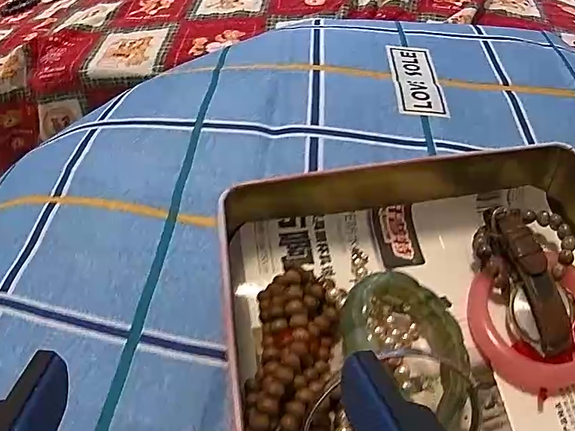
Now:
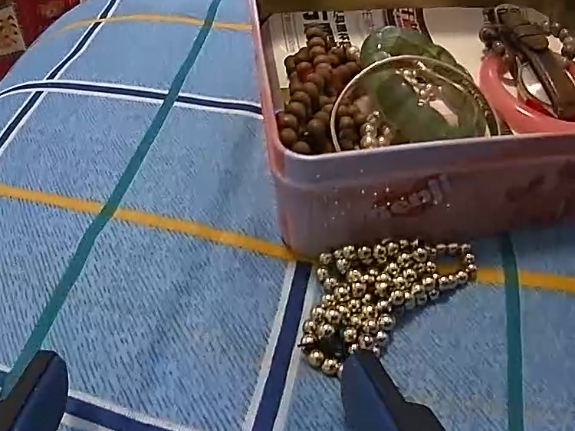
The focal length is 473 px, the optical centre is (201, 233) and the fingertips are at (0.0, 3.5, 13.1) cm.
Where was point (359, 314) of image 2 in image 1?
out of view
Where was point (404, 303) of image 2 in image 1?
out of view
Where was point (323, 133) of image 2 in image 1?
out of view
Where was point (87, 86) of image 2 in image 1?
[44, 310]
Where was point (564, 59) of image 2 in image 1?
[560, 268]
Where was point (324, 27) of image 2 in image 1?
[302, 239]
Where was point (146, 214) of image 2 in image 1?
out of view
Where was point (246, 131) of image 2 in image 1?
[215, 388]
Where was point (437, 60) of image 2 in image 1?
[424, 306]
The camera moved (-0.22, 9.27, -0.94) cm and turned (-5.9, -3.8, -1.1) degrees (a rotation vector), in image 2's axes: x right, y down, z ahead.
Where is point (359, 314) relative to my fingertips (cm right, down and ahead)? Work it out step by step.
In image 1: out of view, so can't triangulate
Depth by eye ≈ 13.7 cm
Right of the camera ≈ 4.8 cm
Down from the camera ≈ 2.5 cm
Offset = (right, down, depth) - fingertips = (4.8, 2.5, 13.7) - (0.0, 3.5, 13.1) = (4.8, -1.0, 0.6) cm
Between the fingers? maybe
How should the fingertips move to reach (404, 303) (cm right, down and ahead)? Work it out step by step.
In image 1: out of view, so can't triangulate
Depth by eye ≈ 13.8 cm
Right of the camera ≈ 6.4 cm
Down from the camera ≈ 2.2 cm
Offset = (right, down, depth) - fingertips = (6.4, 2.2, 13.8) - (0.0, 3.5, 13.1) = (6.4, -1.3, 0.7) cm
Between the fingers? no
